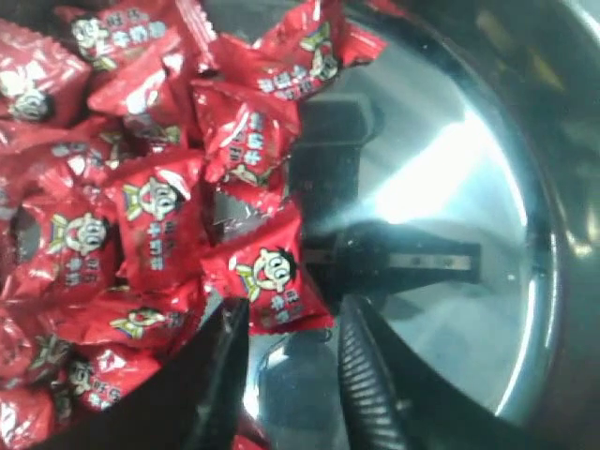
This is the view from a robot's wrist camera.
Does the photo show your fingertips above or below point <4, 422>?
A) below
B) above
B) above
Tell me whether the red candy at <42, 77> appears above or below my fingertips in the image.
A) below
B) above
B) above
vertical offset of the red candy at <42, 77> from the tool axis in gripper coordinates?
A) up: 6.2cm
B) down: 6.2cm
A) up: 6.2cm
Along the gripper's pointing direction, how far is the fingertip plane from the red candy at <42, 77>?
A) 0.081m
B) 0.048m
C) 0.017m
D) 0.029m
C) 0.017m
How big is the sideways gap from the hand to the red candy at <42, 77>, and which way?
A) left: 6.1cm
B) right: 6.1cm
A) left: 6.1cm
